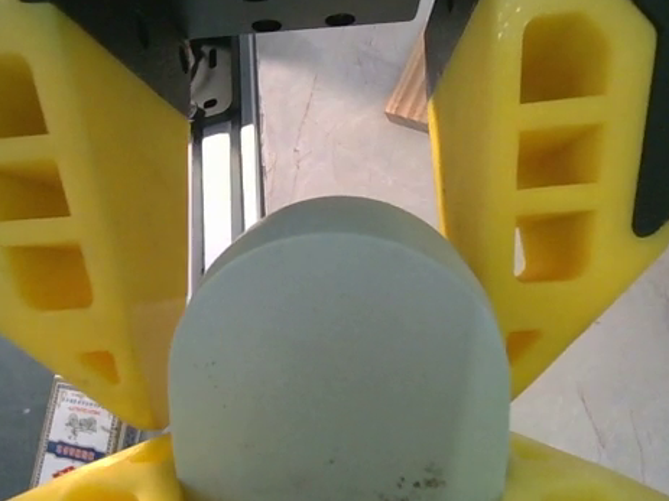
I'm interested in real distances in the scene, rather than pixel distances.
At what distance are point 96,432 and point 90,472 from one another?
291 mm

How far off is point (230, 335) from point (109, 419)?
305 millimetres

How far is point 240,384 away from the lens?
6.5 cm

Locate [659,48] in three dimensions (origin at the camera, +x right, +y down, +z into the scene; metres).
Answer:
(0.037, -0.023, 0.065)

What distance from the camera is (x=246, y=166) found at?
363mm

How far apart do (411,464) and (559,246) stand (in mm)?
36

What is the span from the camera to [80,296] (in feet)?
0.260

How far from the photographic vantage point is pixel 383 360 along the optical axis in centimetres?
6.3

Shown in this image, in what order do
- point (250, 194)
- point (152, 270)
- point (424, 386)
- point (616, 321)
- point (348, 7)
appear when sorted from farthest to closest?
point (250, 194) > point (616, 321) > point (348, 7) > point (152, 270) > point (424, 386)

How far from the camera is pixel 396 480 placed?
0.214 feet

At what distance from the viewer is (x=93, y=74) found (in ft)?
0.237

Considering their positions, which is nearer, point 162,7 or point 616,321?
point 162,7

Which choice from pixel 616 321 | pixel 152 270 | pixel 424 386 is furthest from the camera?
pixel 616 321

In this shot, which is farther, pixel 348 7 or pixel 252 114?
pixel 252 114

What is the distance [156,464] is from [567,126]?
0.068 meters

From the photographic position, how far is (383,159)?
12.95 inches

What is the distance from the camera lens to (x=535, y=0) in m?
0.064

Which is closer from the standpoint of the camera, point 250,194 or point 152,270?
point 152,270

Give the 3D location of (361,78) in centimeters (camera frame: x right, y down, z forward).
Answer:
(1.7, -10.6, 34.8)

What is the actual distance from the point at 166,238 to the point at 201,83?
315mm

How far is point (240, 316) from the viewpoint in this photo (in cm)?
6.3

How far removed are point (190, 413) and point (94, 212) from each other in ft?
0.093

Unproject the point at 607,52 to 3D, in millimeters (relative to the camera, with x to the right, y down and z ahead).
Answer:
(32, -23, 65)
